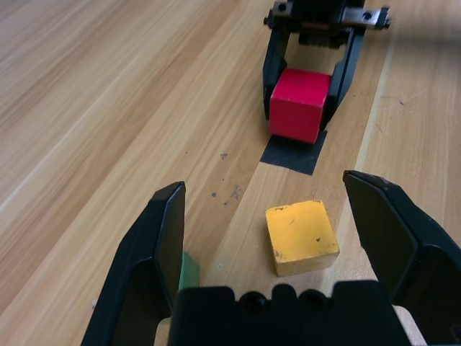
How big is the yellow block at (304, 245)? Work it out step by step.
Actual size ≈ 4.9 cm
Edges: (296, 203), (309, 270)
Size in pixels = sqrt((309 - 296)^2 + (270 - 203)^2) = 68 px
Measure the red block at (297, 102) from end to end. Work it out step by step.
Actual size ≈ 5.6 cm
Edges: (289, 137), (305, 70)
Size in pixels = sqrt((305 - 289)^2 + (137 - 70)^2) = 69 px
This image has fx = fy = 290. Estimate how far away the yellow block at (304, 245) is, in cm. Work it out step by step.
Depth = focal length * actual size / size in pixels = 290 * 4.9 / 68 = 20.9 cm
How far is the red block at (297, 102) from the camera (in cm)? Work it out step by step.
Depth = focal length * actual size / size in pixels = 290 * 5.6 / 69 = 23.5 cm
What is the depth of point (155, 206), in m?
0.10
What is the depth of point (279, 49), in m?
0.24
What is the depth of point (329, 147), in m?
0.27
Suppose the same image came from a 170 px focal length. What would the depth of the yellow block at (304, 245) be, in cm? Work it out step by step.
Depth = focal length * actual size / size in pixels = 170 * 4.9 / 68 = 12.3 cm
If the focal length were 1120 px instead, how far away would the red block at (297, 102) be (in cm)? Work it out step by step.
Depth = focal length * actual size / size in pixels = 1120 * 5.6 / 69 = 90.9 cm
